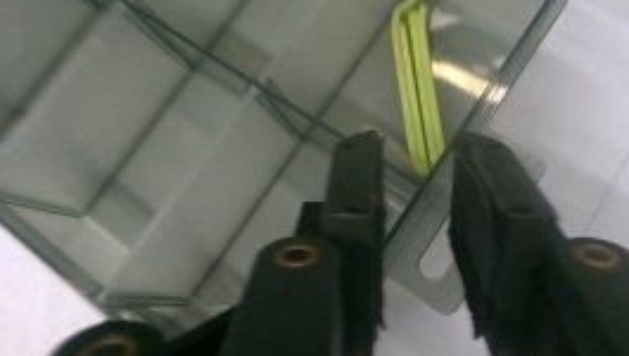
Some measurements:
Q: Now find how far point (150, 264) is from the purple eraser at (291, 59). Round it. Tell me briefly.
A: I can't spot any purple eraser.
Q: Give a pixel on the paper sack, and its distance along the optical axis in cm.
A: I can't spot any paper sack.
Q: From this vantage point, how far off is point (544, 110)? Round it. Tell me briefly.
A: Looking through the camera, point (544, 110) is about 15 centimeters away.
